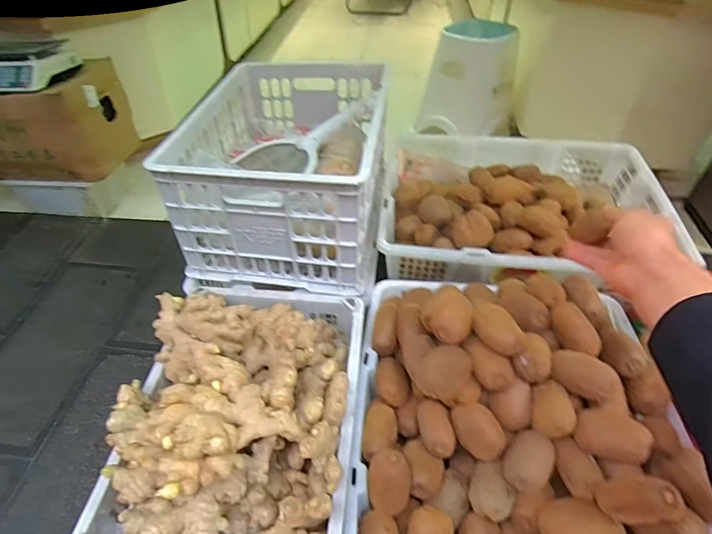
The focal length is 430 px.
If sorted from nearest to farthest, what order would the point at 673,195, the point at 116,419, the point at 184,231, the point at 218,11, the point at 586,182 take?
the point at 116,419 < the point at 184,231 < the point at 586,182 < the point at 673,195 < the point at 218,11

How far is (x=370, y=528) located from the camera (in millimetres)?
442

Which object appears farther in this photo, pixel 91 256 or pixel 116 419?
pixel 91 256

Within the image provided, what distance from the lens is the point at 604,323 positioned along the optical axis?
0.529 metres

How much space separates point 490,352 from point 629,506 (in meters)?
0.176

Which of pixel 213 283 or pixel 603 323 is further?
pixel 213 283

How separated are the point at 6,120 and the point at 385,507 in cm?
155.5

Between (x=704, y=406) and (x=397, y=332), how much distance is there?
32.0cm

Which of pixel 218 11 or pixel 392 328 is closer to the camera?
pixel 392 328

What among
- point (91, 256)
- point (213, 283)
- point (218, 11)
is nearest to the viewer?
point (213, 283)

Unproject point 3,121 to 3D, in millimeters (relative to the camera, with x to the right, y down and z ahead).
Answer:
(-1116, -460, 1236)

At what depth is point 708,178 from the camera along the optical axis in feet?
4.904

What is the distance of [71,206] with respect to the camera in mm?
1481

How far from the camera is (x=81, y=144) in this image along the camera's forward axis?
1.329 metres

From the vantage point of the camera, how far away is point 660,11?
1.373 m

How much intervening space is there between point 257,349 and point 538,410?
1.123ft

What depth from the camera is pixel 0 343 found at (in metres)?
0.921

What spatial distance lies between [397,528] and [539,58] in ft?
5.880

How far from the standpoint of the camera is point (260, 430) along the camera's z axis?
0.430 m

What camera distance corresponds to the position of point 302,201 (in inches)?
24.10

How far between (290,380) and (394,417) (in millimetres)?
141

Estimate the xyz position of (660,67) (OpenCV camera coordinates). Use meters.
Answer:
(0.946, -0.628, 1.452)

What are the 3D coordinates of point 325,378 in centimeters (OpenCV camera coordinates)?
(-3.8, 13.2, 50.4)
